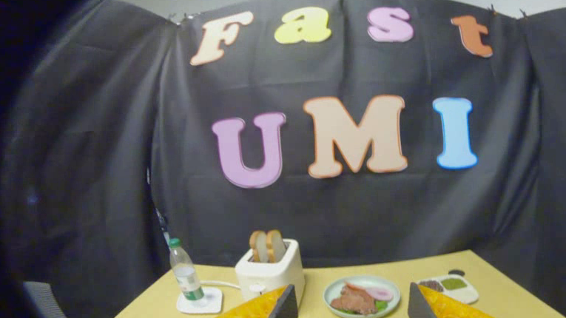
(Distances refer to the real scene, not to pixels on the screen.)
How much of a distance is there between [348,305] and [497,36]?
4.533 ft

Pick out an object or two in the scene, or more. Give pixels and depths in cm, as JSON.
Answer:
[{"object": "pale wooden bench", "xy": [516, 302], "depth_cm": 27.7}]

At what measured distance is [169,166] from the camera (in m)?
0.972

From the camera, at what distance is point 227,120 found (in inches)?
36.16

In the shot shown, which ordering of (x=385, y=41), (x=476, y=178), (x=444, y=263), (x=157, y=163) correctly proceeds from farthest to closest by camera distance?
(x=157, y=163)
(x=385, y=41)
(x=476, y=178)
(x=444, y=263)

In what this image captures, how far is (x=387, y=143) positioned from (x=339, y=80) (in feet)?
1.037

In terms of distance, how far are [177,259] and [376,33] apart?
1081mm

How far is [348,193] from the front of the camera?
0.819 metres

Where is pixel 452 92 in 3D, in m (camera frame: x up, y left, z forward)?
(0.324, -0.609, 0.731)

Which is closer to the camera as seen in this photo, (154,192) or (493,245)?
(493,245)

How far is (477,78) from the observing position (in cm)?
69.8

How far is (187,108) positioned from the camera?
0.958 m

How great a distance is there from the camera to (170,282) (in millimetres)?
665

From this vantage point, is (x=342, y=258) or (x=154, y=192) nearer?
(x=342, y=258)

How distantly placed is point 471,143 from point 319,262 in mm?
796

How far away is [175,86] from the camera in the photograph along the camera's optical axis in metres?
0.981

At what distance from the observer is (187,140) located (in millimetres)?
954

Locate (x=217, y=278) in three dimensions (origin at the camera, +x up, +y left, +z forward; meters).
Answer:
(-0.429, 0.248, 0.700)
